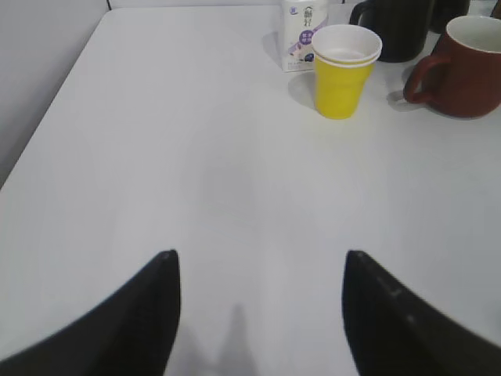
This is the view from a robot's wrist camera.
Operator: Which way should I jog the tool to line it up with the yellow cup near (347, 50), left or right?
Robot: right
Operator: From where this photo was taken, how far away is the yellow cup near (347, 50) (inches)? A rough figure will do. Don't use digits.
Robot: seventeen inches
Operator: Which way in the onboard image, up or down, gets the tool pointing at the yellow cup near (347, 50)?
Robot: up
